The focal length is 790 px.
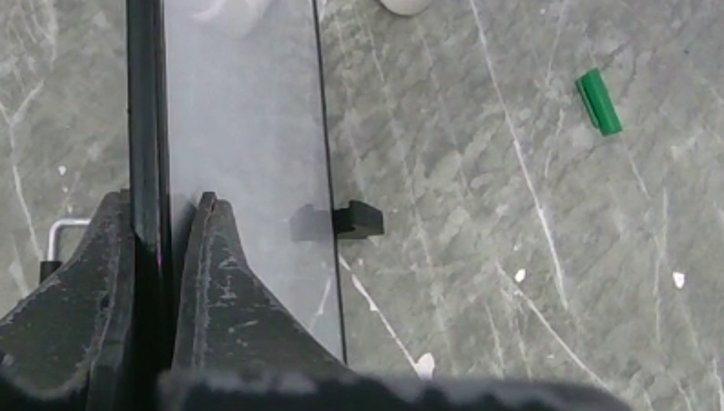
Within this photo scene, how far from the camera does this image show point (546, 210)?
49.6 cm

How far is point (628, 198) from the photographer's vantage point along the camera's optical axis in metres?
0.520

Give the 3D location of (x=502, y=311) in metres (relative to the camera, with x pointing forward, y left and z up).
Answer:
(0.471, -0.075, -0.058)

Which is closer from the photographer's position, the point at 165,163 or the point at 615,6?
the point at 165,163

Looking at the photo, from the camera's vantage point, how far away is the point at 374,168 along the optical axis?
0.458m

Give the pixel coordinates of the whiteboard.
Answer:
[232,8]

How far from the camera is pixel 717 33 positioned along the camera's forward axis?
0.577 metres

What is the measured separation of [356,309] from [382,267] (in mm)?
28

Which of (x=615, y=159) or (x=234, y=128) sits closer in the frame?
(x=234, y=128)

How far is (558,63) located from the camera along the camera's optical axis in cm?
52.2

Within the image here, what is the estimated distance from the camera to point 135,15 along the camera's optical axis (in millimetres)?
126

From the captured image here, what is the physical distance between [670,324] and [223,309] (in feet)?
1.533

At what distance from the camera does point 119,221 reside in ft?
0.390

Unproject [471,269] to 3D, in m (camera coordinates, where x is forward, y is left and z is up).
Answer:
(0.469, -0.059, -0.035)

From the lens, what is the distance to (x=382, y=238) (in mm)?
451

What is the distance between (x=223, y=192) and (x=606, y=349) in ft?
1.250

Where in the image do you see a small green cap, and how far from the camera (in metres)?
(599, 101), 0.516 metres

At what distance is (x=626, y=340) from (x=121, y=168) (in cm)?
30.6
